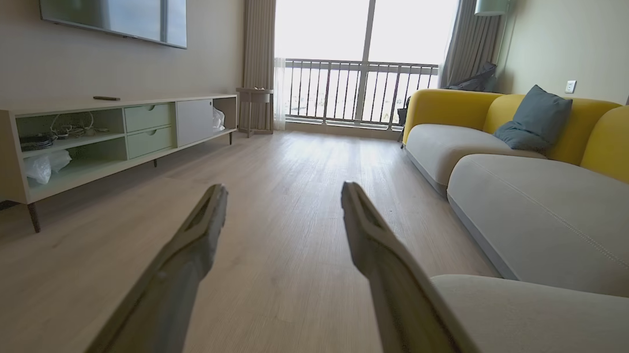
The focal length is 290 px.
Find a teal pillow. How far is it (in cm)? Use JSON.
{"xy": [528, 133], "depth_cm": 151.7}
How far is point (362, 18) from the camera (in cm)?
343.0
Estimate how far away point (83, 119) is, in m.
1.416
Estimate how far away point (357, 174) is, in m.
2.055
